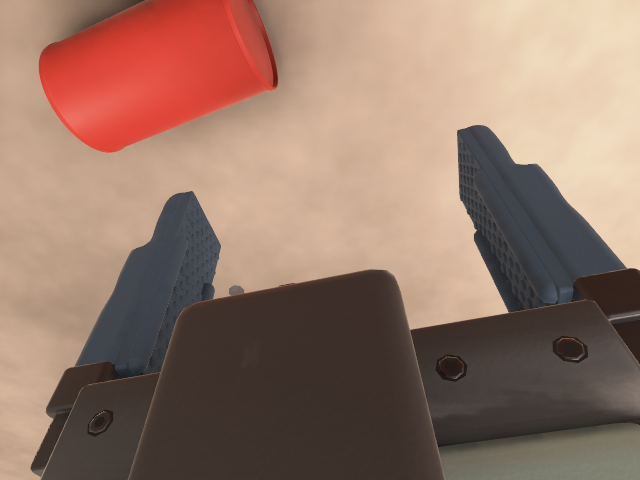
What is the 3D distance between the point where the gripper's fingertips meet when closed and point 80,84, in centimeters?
17.4

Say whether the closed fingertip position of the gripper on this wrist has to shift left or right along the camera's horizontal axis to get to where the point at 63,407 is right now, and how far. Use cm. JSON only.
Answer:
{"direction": "left", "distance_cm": 5.8}

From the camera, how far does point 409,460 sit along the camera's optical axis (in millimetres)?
37

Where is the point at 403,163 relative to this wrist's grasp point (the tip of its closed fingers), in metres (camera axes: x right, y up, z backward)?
(0.065, 0.045, -0.188)

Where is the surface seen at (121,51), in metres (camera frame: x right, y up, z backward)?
(-0.108, 0.102, -0.230)

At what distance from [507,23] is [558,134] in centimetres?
10.0

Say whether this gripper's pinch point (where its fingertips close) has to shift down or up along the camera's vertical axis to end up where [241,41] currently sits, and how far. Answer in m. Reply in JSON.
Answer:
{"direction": "up", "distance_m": 0.086}

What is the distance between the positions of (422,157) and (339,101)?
0.271 ft

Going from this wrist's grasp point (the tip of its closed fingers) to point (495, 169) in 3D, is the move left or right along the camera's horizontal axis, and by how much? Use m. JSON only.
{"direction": "right", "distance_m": 0.047}

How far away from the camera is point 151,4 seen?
230mm

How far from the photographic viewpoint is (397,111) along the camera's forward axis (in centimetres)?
31.7

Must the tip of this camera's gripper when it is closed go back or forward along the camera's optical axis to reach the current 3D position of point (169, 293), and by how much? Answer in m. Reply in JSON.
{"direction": "back", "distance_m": 0.040}

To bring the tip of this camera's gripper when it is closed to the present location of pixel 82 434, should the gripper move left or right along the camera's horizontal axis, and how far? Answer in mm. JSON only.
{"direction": "left", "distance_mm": 44}

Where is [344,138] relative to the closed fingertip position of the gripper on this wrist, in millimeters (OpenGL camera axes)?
(16, 62, -174)

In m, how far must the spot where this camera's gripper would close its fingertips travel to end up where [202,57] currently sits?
0.12

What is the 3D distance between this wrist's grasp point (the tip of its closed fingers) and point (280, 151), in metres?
0.19

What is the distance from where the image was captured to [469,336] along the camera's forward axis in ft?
0.23

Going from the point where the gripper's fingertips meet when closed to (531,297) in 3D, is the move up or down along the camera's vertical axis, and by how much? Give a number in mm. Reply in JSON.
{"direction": "down", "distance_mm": 31}

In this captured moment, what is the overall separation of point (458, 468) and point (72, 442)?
63 mm

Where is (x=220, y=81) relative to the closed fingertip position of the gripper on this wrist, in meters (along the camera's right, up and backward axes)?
(-0.059, 0.071, -0.079)
